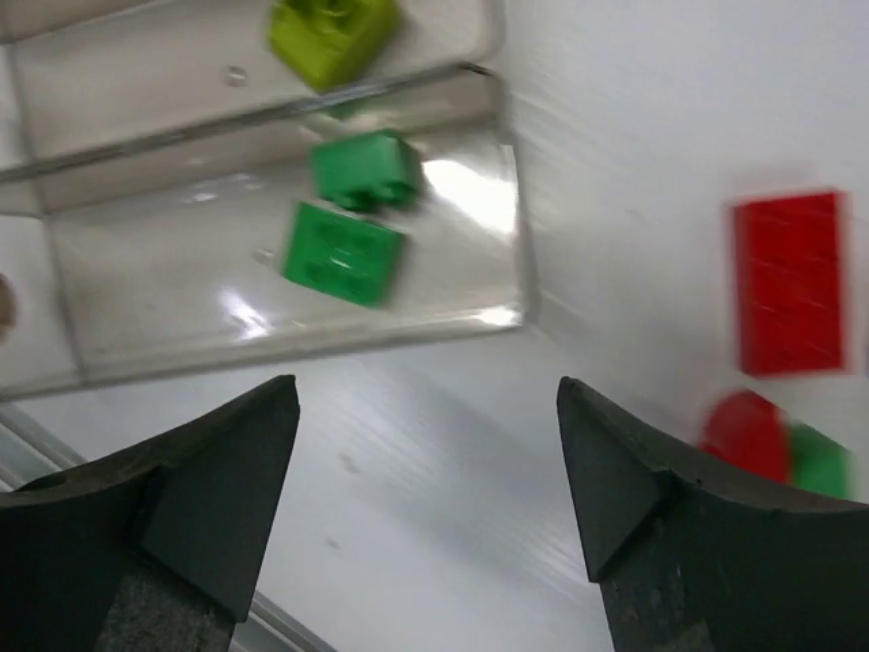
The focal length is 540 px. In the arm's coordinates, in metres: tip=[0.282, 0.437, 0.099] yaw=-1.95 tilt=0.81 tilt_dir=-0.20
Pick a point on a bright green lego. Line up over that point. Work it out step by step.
Bright green lego: at (327, 40)
Going straight down, the gripper lands at: (468, 354)
Gap right in the image ≈ -0.047 m
Gap up in the image ≈ 0.119 m
Image right, in the arm's axes = (cos(yaw), sin(yaw)) = (cos(-1.95), sin(-1.95)) = (-0.370, -0.929)
Image up, in the arm's axes = (-sin(yaw), cos(yaw)) = (0.929, -0.370)
Move = gap right × image right + gap up × image up = -0.047 × (-0.370, -0.929) + 0.119 × (0.929, -0.370) = (0.128, 0.000) m
Target = tip + move = (0.282, 0.437) + (0.128, 0.000) = (0.410, 0.437) m
Length of the move = √(0.128² + 0.000²) = 0.128 m
Already lined up (within 0.02 m)? 0.128 ≥ 0.02, so no
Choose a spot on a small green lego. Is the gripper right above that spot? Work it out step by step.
Small green lego: at (363, 170)
Going straight down, the gripper lands at: (468, 354)
Gap right in the image ≈ -0.034 m
Gap up in the image ≈ 0.071 m
Image right, in the arm's axes = (cos(yaw), sin(yaw)) = (cos(-1.95), sin(-1.95)) = (-0.370, -0.929)
Image up, in the arm's axes = (-sin(yaw), cos(yaw)) = (0.929, -0.370)
Move = gap right × image right + gap up × image up = -0.034 × (-0.370, -0.929) + 0.071 × (0.929, -0.370) = (0.079, 0.005) m
Target = tip + move = (0.282, 0.437) + (0.079, 0.005) = (0.361, 0.442) m
Length of the move = √(0.079² + 0.005²) = 0.079 m
Lined up (within 0.02 m)? 0.079 ≥ 0.02, so no
